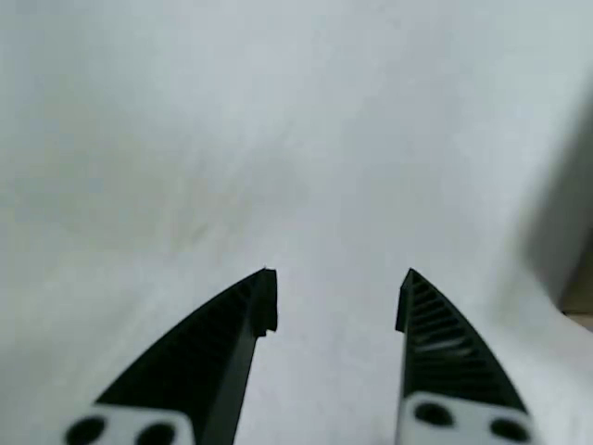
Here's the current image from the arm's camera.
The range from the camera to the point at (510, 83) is 19.4 cm.
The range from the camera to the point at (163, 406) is 8.0 cm.
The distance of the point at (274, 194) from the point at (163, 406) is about 10.3 cm.
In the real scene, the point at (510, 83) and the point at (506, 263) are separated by 8.2 cm, point to point.
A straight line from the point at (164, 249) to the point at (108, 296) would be 2.6 cm long.
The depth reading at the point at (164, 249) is 16.2 cm.
